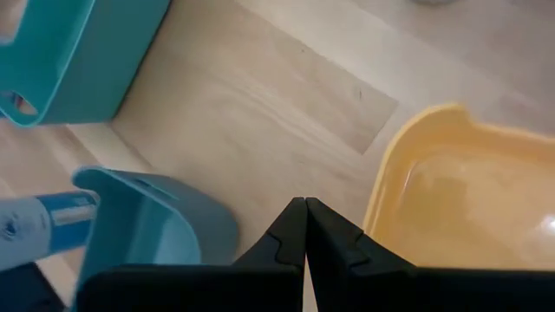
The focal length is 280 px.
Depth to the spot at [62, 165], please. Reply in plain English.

I'd say 35.6 cm.

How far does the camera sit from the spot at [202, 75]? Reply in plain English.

It's about 27.8 cm away.

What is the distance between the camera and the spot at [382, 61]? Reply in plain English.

Maybe 21.7 cm.

